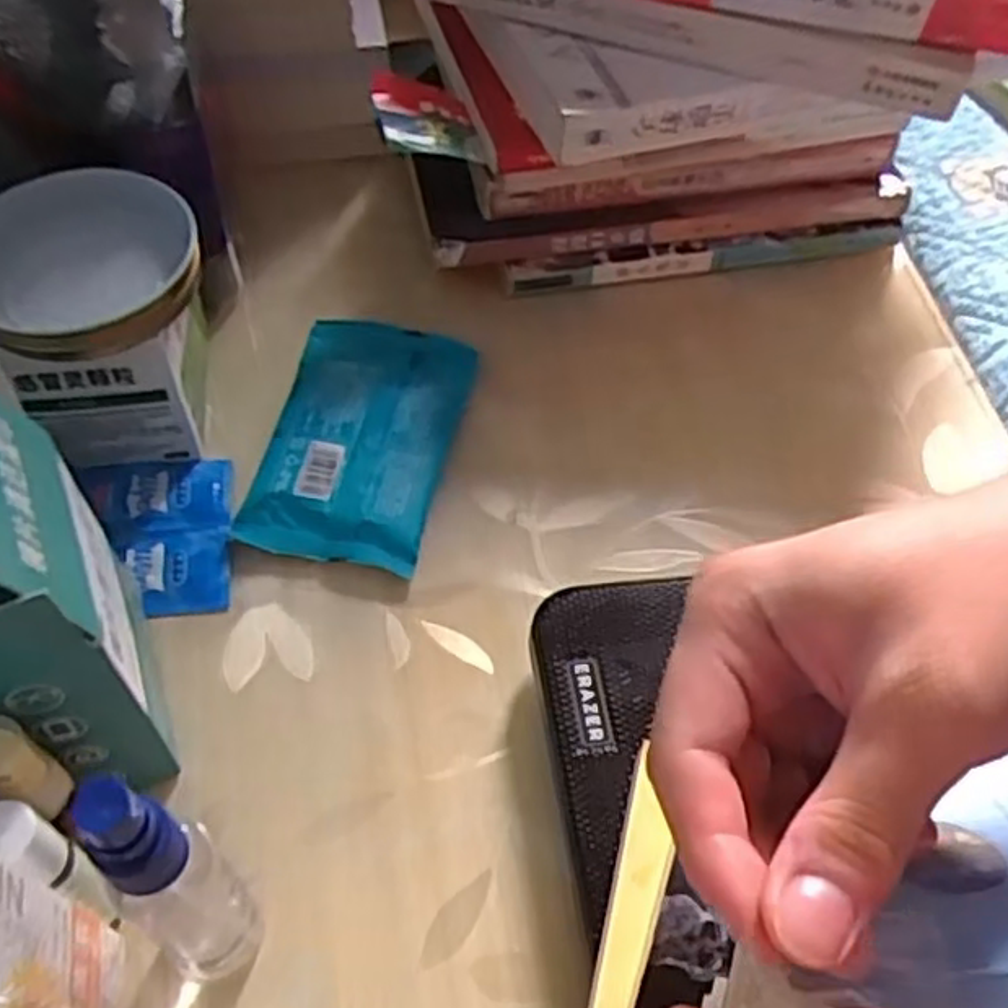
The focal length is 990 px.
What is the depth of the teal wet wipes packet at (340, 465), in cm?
44.8
